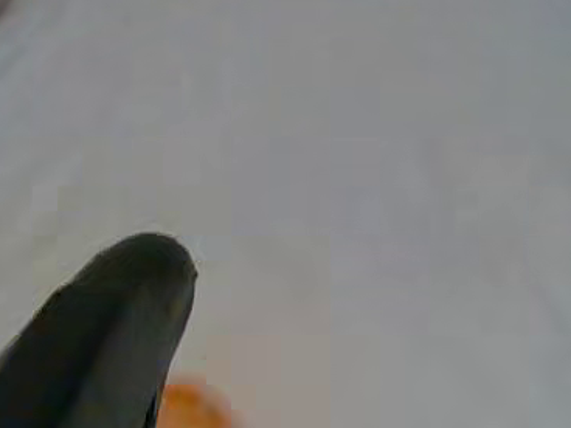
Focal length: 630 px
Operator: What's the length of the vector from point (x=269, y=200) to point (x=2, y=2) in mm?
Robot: 483 mm
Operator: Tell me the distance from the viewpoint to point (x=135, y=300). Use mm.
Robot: 81 mm
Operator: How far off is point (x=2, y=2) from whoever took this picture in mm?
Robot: 740 mm
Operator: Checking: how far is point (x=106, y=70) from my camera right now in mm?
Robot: 595 mm
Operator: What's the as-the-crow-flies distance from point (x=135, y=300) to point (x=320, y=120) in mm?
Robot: 467 mm
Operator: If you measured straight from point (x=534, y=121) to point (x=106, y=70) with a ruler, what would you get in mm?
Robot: 392 mm
